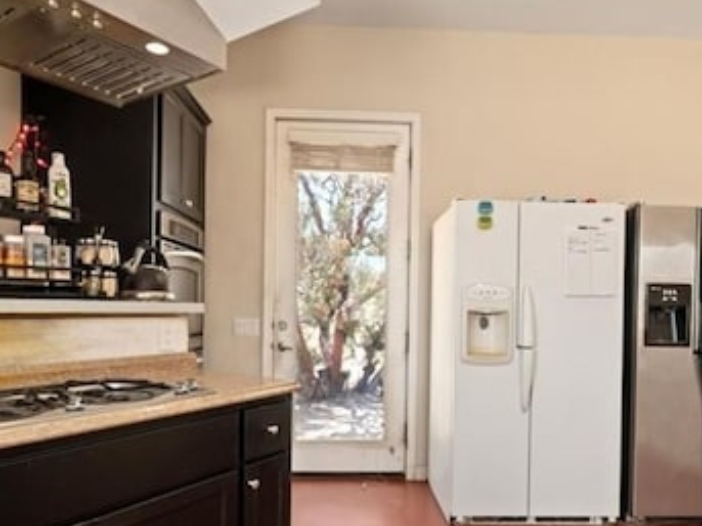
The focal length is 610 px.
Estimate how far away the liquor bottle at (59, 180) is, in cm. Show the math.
Edges: (59, 151), (59, 217)
Real size ≈ 26.5 cm
Apparent size = 217 − 151 = 66 px
Depth = focal length × real size ÷ apparent size = 610 × 26.5 ÷ 66 = 244.9 cm
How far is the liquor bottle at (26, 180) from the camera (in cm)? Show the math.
Edges: (28, 149), (28, 211)
Real size ≈ 23.8 cm
Apparent size = 211 − 149 = 62 px
Depth = focal length × real size ÷ apparent size = 610 × 23.8 ÷ 62 = 234.2 cm
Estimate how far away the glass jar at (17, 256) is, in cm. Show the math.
Edges: (14, 234), (16, 278)
Real size ≈ 15.4 cm
Apparent size = √((16 − 14)² + (278 − 234)²) = 44 px
Depth = focal length × real size ÷ apparent size = 610 × 15.4 ÷ 44 = 213.5 cm
